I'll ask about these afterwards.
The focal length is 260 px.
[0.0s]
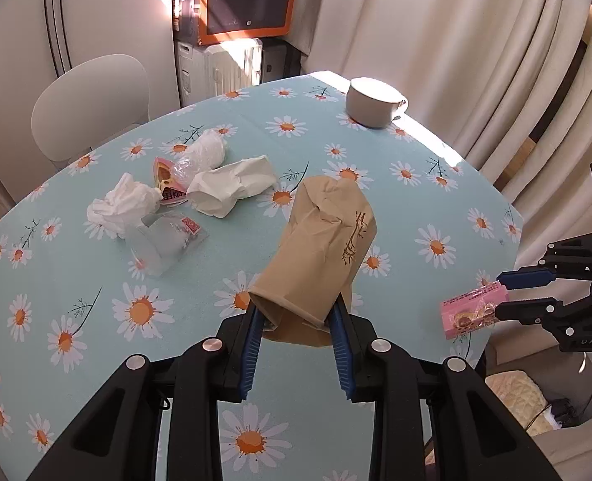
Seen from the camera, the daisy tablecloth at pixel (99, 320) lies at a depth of 19.3 cm.
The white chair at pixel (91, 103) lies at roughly 48.2 cm from the camera.
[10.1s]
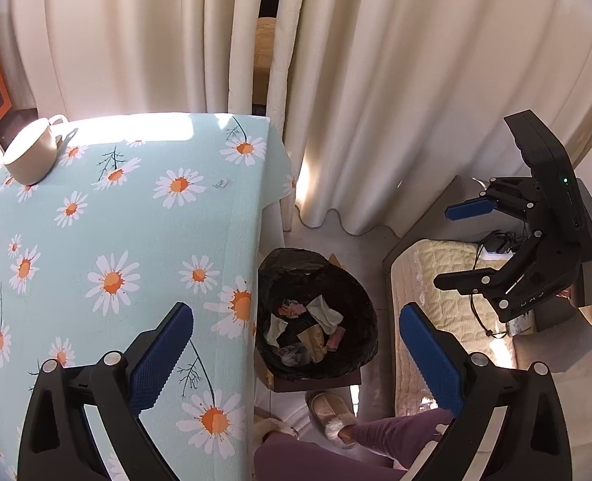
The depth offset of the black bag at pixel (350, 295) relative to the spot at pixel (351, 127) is -16.6 cm.
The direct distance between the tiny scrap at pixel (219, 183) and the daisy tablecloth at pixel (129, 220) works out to 11.2 cm.
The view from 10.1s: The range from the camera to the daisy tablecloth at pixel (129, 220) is 23.6 cm.
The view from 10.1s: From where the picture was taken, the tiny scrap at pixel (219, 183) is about 27.6 cm away.
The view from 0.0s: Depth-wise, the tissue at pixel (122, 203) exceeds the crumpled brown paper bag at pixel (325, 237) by 8.2 cm.
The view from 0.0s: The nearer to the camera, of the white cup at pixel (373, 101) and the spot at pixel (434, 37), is the white cup at pixel (373, 101).
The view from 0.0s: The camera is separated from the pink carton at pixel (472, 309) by 17.0 cm.
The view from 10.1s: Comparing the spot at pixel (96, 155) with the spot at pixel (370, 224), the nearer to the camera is the spot at pixel (96, 155).
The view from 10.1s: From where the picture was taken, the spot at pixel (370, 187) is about 94.4 cm away.
